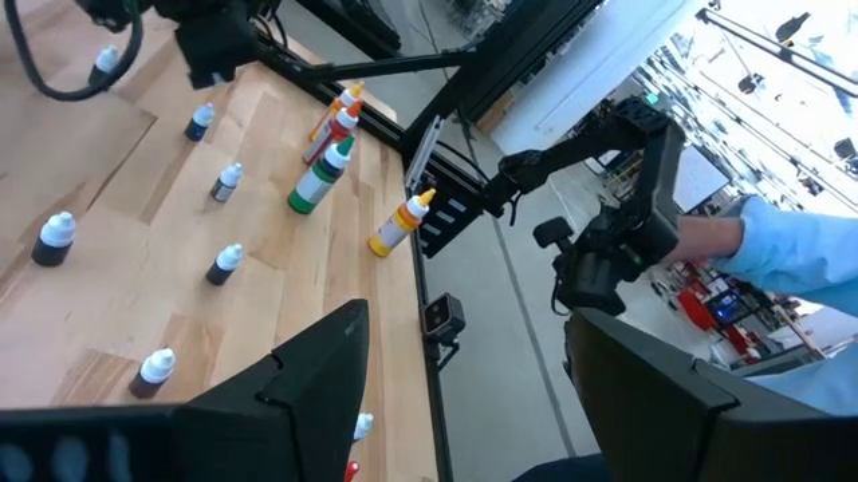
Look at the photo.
Determine if the white-capped bottle at x=51, y=247 is positioned left of the end effector. Reply YES or NO.
YES
What's the left/right, up/down, in/out move that gets the jaws onto the white cap at x=156, y=370, in meters? No need to be exact.
Left 0.19 m, down 0.12 m, forward 0.14 m
Along the viewing direction, how far away is the white-capped bottle at x=51, y=247, in meters? No need to be exact.
0.29 m
